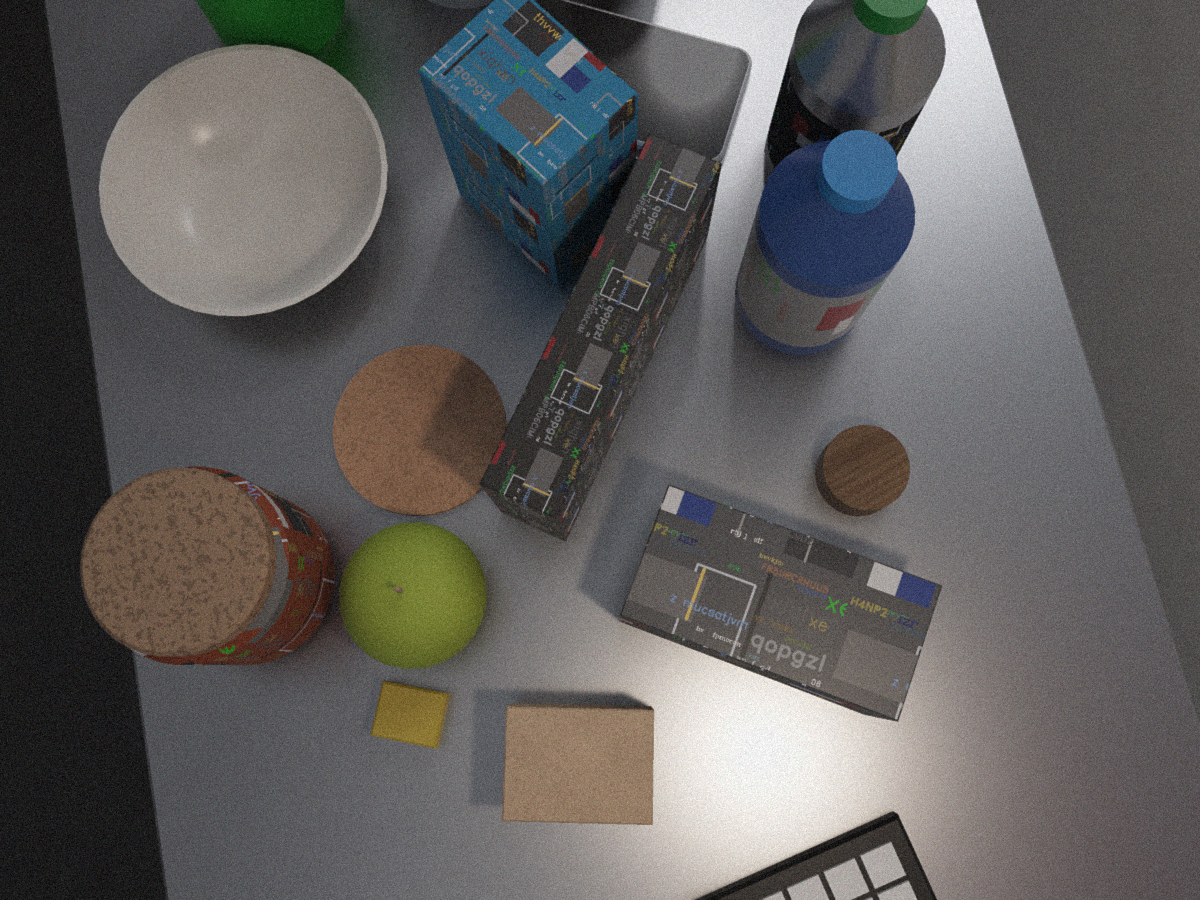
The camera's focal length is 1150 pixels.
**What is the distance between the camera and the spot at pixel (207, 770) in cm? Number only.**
57.1

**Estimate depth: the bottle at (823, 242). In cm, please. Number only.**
48.2

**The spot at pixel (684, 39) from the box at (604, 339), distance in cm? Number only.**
21.9

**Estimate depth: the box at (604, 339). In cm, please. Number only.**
50.9

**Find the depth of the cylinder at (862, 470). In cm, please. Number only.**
56.9

